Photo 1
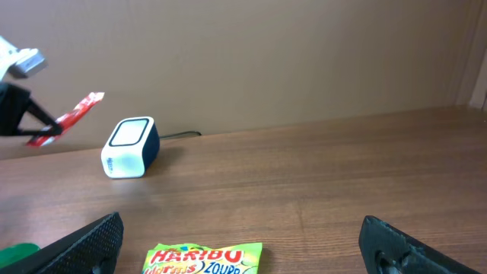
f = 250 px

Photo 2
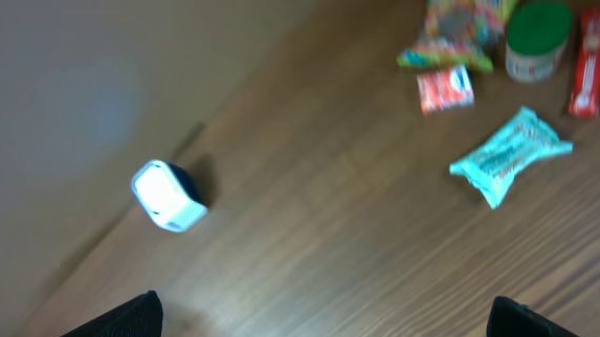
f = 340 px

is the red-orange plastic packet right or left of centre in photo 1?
left
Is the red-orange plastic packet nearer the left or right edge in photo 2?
right
